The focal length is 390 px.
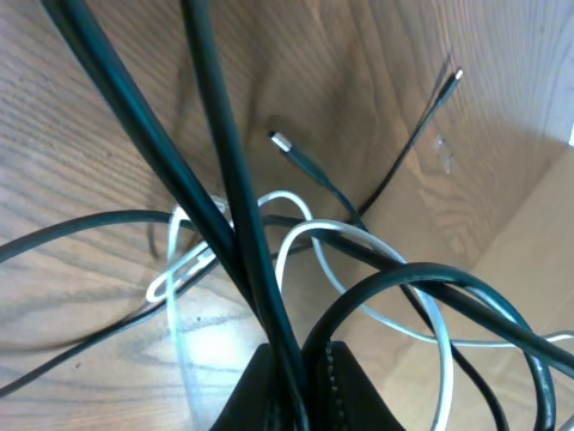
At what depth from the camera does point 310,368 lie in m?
0.079

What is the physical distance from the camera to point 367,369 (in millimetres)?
678

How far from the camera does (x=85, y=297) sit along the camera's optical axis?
0.207 m

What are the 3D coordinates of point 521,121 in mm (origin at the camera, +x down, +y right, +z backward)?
(-129, 323, -523)

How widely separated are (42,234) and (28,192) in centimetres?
2.2

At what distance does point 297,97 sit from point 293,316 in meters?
0.228

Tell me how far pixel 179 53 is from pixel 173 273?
129mm

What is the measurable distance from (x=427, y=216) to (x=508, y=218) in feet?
1.355

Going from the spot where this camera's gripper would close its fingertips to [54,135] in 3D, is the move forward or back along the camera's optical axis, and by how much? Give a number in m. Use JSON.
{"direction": "forward", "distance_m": 0.059}

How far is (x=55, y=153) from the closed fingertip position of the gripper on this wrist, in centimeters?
12.9

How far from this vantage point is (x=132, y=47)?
155 mm

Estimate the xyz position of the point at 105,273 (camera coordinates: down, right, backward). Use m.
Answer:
(0.031, -0.096, -0.207)

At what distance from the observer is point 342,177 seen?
307 mm

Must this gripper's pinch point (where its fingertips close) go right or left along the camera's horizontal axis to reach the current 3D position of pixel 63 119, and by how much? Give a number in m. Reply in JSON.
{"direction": "left", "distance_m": 0.089}

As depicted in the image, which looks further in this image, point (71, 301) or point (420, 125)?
point (420, 125)

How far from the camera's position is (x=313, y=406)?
3.02 inches

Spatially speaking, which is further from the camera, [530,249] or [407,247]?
[530,249]

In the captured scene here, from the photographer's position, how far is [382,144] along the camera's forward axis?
319mm

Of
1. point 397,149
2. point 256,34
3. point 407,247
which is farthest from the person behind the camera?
point 407,247

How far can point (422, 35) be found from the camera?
275mm

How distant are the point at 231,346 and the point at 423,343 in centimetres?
58.0

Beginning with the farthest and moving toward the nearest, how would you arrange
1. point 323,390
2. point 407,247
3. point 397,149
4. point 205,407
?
point 407,247 > point 205,407 > point 397,149 > point 323,390

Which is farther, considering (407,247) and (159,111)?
(407,247)

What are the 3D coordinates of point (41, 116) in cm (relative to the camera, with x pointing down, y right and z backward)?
(-3.7, -9.3, -14.8)

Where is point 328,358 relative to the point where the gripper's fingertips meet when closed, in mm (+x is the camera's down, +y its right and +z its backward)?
(-6, 7, 19)

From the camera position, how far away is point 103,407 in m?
0.267

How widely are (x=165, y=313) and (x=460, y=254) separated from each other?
59.0 centimetres
